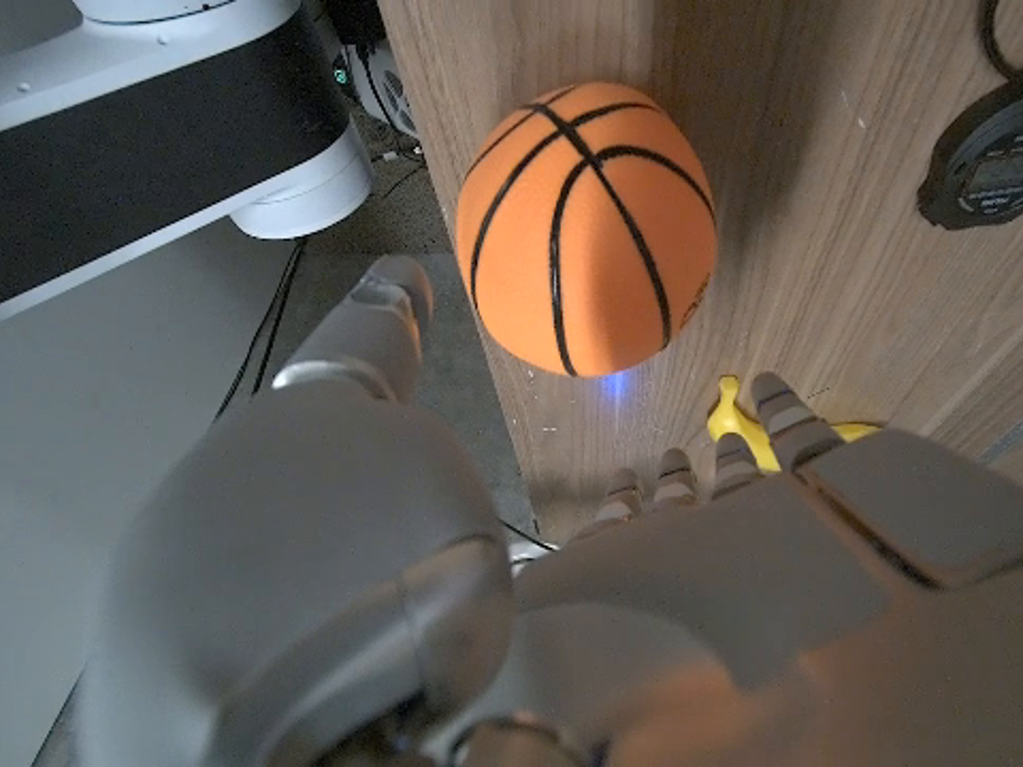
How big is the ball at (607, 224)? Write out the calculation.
Real span ≈ 10.5 cm
Edges: (461, 273), (709, 190)
Span in pixels = √((709 − 461)² + (273 − 190)²) = 262 px
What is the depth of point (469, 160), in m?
0.26
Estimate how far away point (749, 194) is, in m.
0.26
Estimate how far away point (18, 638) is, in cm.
80.9
